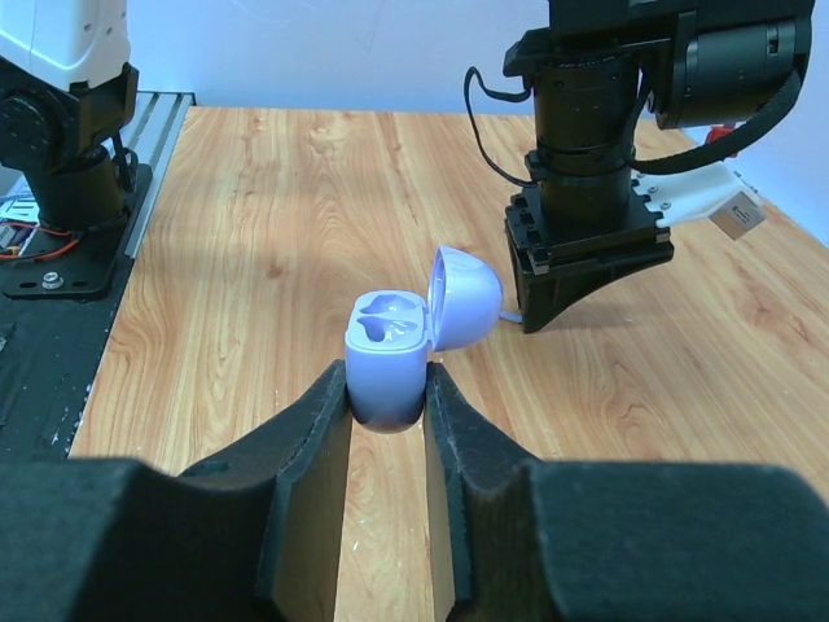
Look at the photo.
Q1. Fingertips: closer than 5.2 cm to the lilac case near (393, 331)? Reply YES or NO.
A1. YES

